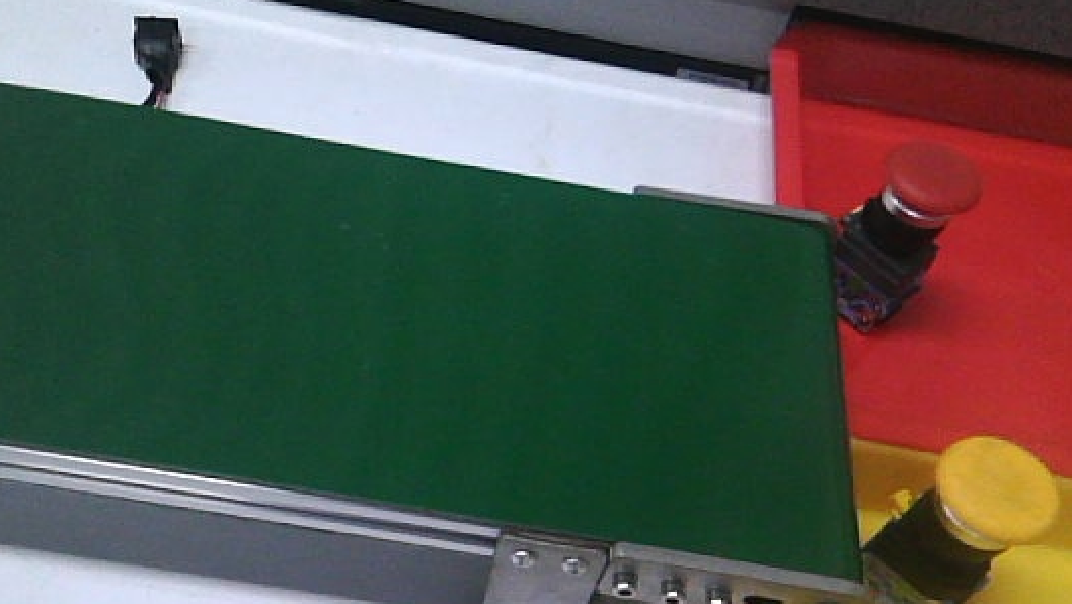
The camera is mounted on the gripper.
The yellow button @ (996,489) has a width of 3.7 cm.
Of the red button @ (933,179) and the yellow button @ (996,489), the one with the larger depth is the red button.
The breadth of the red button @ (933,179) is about 3.6 cm.
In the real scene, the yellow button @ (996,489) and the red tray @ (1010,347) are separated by 16.4 cm, point to point.
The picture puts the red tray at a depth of 44.4 cm.
